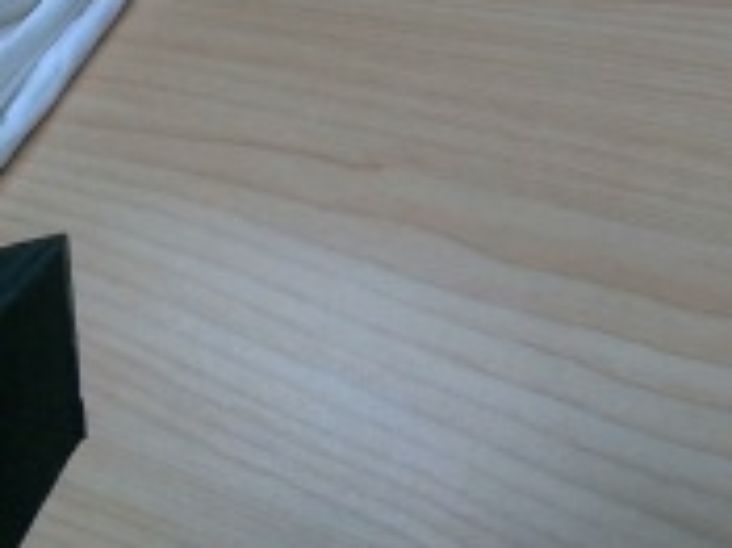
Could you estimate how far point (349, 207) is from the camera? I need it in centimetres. 22.0 cm
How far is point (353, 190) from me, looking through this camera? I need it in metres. 0.223 m
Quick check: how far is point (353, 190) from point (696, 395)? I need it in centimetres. 9.3 cm
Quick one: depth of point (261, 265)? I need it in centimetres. 21.3 cm
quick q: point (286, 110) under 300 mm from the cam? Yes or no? Yes
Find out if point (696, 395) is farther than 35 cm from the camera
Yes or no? No
